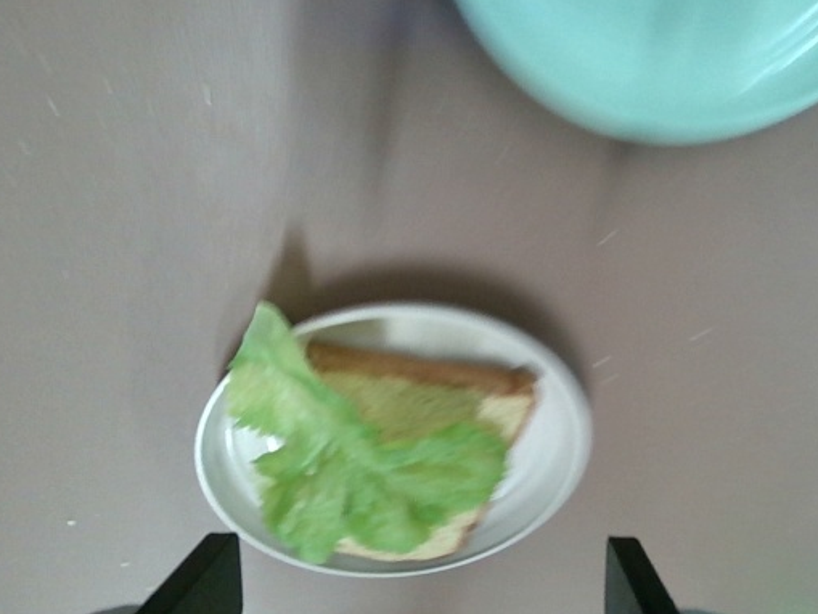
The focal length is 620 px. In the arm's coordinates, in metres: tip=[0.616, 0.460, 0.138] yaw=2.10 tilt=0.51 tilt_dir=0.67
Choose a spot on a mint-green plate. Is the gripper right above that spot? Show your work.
Mint-green plate: at (651, 39)
Going straight down, the gripper lands at: (417, 265)
Error right in the picture ~ 0.091 m
Error up in the picture ~ 0.096 m
Picture right, in the arm's axes = (cos(yaw), sin(yaw)) = (cos(2.10), sin(2.10)) = (-0.505, 0.863)
Picture up, in the arm's axes = (-sin(yaw), cos(yaw)) = (-0.863, -0.505)
Move = error right * picture right + error up * picture up = 0.091 * (-0.505, 0.863) + 0.096 * (-0.863, -0.505) = (-0.129, 0.030) m
New position = tip + move = (0.616, 0.460) + (-0.129, 0.030) = (0.487, 0.490) m
Distance to move = sqrt((-0.129)**2 + 0.030**2) = 0.132 m
Lined up (within 0.02 m)? 0.132 >= 0.02, so no
